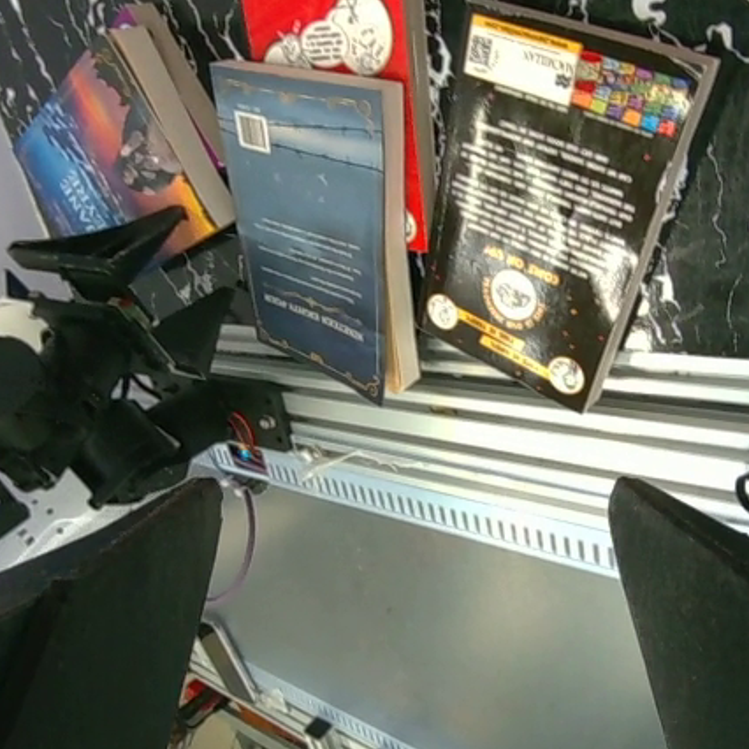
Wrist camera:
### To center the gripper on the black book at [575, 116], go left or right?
right

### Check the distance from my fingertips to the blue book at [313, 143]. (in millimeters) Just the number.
331

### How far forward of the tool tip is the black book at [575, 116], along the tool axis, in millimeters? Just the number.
245

